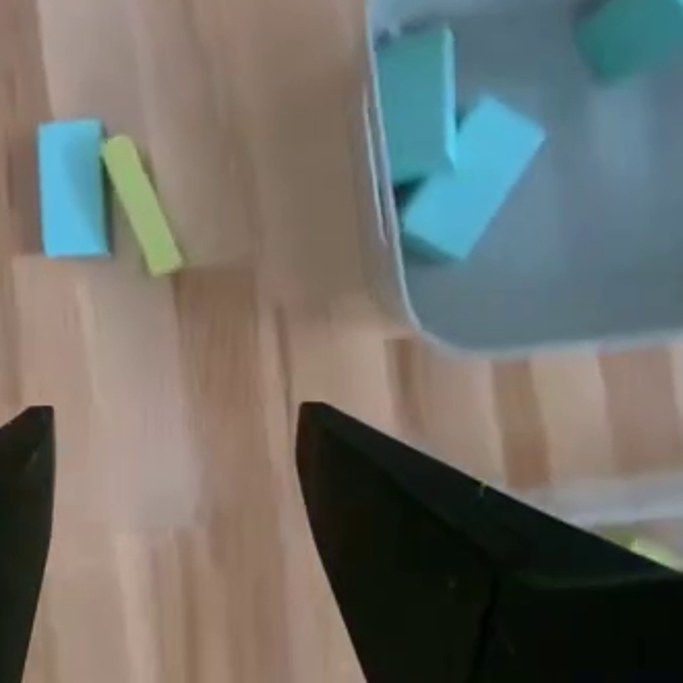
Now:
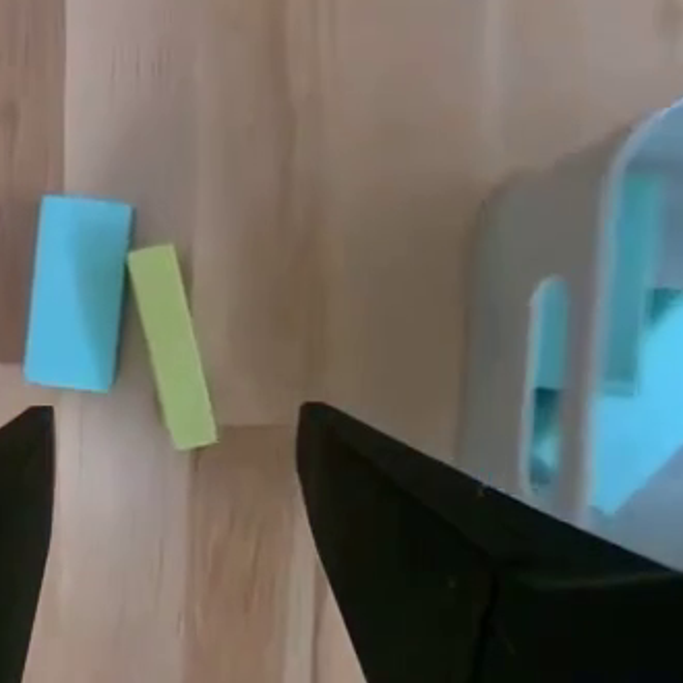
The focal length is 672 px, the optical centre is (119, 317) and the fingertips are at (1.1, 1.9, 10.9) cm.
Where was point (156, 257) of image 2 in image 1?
[119, 146]
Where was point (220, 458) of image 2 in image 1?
[197, 295]
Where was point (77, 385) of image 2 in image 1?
[84, 252]
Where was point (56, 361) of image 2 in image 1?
[66, 239]
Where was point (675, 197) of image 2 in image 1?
[462, 34]
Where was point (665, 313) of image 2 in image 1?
[467, 116]
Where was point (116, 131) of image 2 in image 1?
[83, 72]
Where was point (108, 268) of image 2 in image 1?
[90, 165]
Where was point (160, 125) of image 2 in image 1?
[112, 61]
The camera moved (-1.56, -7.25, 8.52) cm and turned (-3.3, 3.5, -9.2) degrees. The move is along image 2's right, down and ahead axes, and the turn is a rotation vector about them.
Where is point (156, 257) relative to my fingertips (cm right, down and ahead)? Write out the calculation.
Match in image 1: (119, 146)
Lens distortion: small
Without the rotation = (119, 146) rotated by (3.3, -3.5, 9.2) degrees = (109, 103)
Parallax in y = 103 - 257 = -154 px
Pixels from centre = 103 - 317 = -214 px
Depth = (focal length * move down - pixels from centre * move ahead) / parallax = (672 * (-7.25) - (-214) * 8.52) / (-154) = (-4872 - (-1823.28)) / (-154) = -3048.72 / (-154) = 19.8 cm
Right of the camera = (x - centre x) * depth / focal length = (156 - 119) * 19.8 / 672 = 1.1 cm
Down from the camera = (y - centre y) * depth / focal length = (257 - 317) * 19.8 / 672 = -1.8 cm
Offset = (right, down, depth) - fingertips = (1.1, -1.8, 19.8) - (1.1, 1.9, 10.9) = (0.0, -3.7, 8.9) cm
Between the fingers? no
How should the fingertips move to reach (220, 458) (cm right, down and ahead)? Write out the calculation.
Match in image 1: (197, 295)
Lens distortion: small
Without the rotation = (197, 295) rotated by (3.3, -3.5, 9.2) degrees = (162, 266)
Parallax in y = 266 - 458 = -192 px
Pixels from centre = 266 - 317 = -51 px
Depth = (focal length * move down - pixels from centre * move ahead) / parallax = (672 * (-7.25) - (-51) * 8.52) / (-192) = (-4872 - (-434.52)) / (-192) = -4437.48 / (-192) = 23.1 cm
Right of the camera = (x - centre x) * depth / focal length = (220 - 119) * 23.1 / 672 = 3.5 cm
Down from the camera = (y - centre y) * depth / focal length = (458 - 317) * 23.1 / 672 = 4.8 cm
Offset = (right, down, depth) - fingertips = (3.5, 4.8, 23.1) - (1.1, 1.9, 10.9) = (2.4, 2.9, 12.2) cm
Between the fingers? no
